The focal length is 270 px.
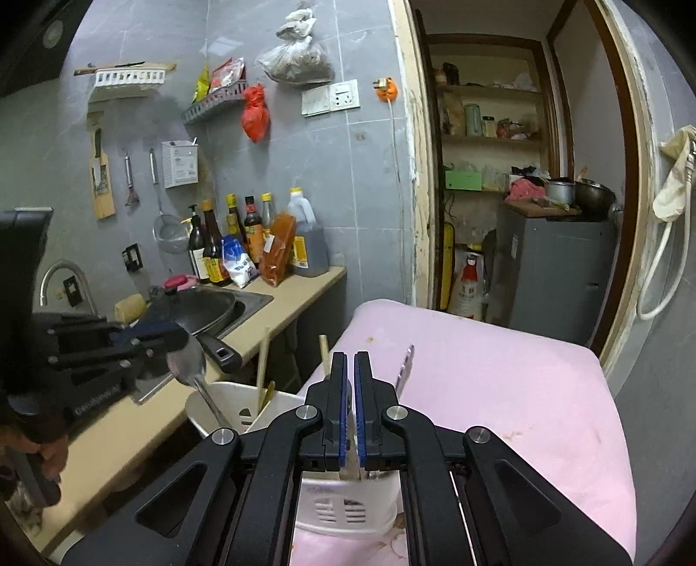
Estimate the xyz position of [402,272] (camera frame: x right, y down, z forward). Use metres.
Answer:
(0.163, -0.053, 0.750)

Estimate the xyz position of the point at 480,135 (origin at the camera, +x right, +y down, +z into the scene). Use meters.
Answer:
(0.925, -1.067, 1.440)

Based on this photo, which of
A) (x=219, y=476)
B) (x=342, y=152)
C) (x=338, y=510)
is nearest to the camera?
(x=219, y=476)

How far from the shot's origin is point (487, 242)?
1492mm

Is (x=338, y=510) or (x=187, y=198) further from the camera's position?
(x=187, y=198)

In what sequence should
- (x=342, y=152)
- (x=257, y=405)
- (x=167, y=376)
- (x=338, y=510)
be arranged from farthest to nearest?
(x=342, y=152) → (x=167, y=376) → (x=257, y=405) → (x=338, y=510)

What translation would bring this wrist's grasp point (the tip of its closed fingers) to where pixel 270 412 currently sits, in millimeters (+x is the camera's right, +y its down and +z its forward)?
(-66, 69, 81)

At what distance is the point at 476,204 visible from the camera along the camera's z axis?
166.2cm

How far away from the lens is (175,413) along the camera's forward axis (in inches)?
12.61

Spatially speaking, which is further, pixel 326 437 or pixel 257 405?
pixel 257 405

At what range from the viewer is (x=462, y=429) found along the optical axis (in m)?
0.269

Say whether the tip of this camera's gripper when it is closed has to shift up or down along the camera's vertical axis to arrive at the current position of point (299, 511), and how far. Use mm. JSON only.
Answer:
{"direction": "down", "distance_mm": 136}

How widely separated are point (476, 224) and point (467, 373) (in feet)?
5.463

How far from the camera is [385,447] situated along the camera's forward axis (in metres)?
0.066

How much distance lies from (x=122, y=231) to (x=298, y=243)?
57.1 cm

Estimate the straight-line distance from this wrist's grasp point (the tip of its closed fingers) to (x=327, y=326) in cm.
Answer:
81.9

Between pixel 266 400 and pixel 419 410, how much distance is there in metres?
0.197

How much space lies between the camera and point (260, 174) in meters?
0.792

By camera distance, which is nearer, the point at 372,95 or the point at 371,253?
the point at 372,95

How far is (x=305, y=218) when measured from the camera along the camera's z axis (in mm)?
707

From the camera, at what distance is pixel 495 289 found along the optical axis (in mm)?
1366

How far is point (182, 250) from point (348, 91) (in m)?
0.717

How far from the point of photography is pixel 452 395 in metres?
0.320

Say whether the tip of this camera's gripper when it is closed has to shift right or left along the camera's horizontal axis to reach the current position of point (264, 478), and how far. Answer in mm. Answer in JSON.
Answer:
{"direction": "left", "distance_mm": 20}

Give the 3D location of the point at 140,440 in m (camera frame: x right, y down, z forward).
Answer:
(-0.303, 0.221, 0.261)

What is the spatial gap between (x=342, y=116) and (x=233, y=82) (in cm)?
39.3

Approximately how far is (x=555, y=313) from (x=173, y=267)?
152.6 cm
